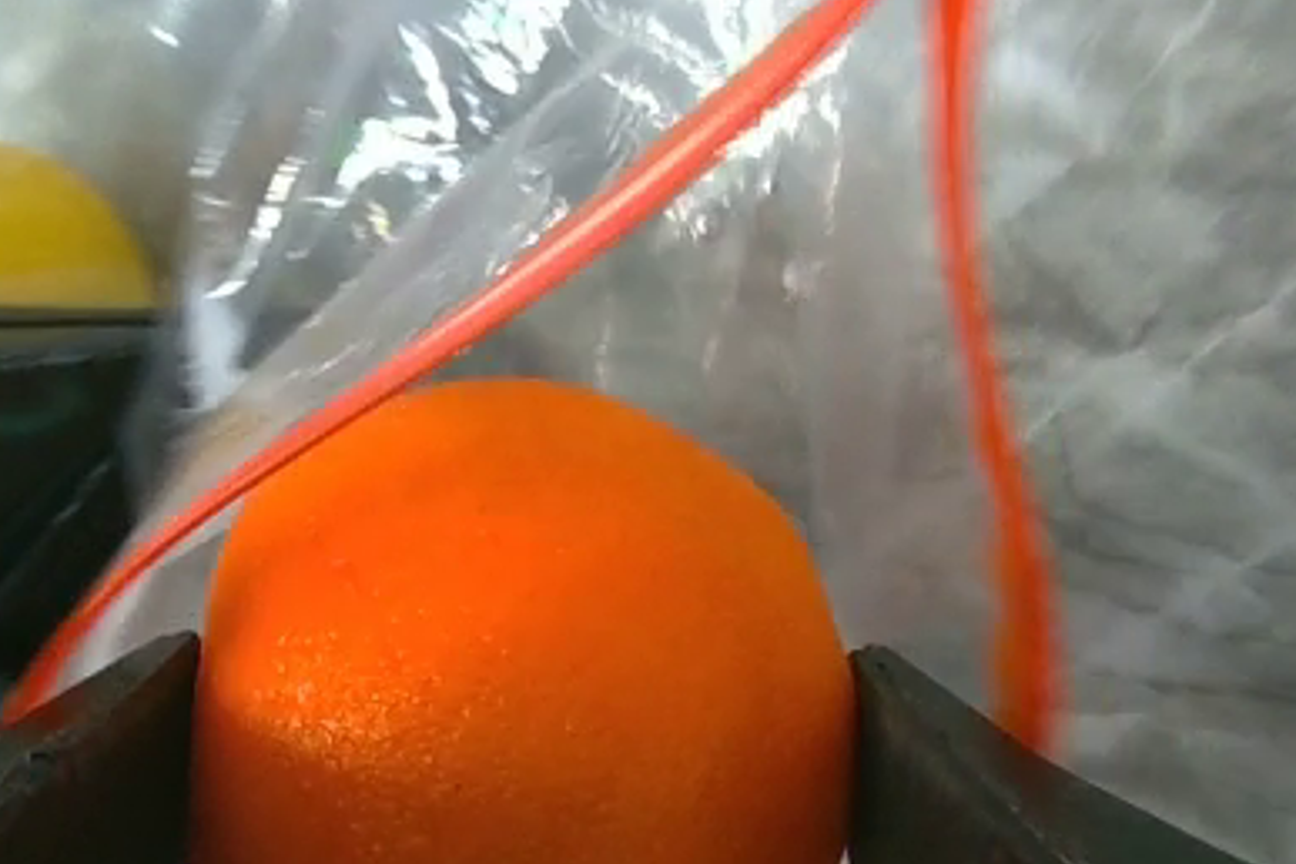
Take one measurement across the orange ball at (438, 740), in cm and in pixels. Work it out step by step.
Real size ≈ 6.6 cm
Edges: (195, 740), (852, 740)
Size in the image = 852 - 195 = 657 px
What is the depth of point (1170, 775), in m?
0.174
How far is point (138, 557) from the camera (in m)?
0.193
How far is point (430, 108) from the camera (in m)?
0.207
